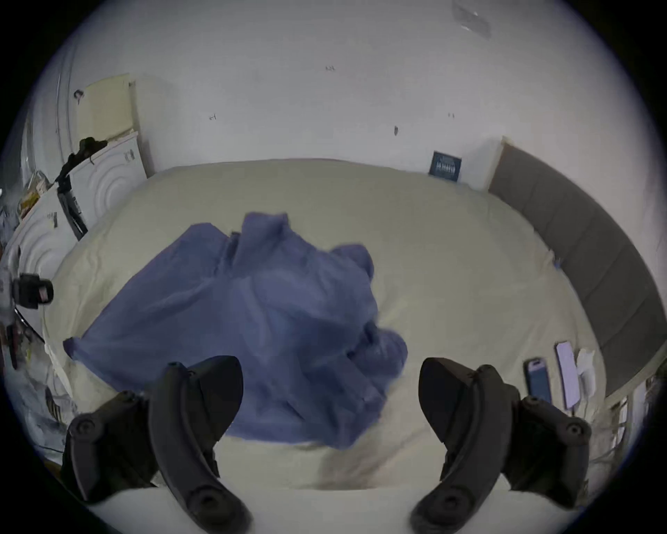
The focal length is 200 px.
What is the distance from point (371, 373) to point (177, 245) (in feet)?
1.465

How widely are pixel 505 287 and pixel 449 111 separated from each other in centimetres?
88.8

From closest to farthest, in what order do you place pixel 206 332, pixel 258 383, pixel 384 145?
pixel 258 383
pixel 206 332
pixel 384 145

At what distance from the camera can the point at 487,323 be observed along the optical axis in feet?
0.905

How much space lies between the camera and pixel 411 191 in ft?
2.109

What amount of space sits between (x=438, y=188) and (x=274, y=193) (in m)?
0.653

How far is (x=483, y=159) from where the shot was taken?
776mm

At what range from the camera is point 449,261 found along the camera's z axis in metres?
0.378

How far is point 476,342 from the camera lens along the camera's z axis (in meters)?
0.253

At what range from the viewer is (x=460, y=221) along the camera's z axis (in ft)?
1.677

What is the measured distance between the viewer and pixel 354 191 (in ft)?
1.949

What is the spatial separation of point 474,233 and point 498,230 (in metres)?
0.143

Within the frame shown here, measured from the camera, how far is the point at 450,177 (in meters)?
0.898

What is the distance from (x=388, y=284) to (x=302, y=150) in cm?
88.5

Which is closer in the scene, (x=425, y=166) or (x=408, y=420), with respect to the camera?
(x=408, y=420)

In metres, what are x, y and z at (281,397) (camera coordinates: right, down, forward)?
(-0.058, 0.146, 0.188)

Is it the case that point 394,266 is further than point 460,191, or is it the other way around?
point 460,191

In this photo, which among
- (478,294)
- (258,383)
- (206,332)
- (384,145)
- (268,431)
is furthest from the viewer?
(384,145)

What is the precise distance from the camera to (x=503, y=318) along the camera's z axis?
280 millimetres

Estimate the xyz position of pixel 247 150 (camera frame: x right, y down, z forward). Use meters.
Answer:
(-0.471, -0.641, 0.898)

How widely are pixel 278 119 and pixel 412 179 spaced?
0.715 meters

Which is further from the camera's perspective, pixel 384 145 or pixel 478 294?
pixel 384 145

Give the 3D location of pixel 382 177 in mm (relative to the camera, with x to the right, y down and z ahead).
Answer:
(200, -366, 735)
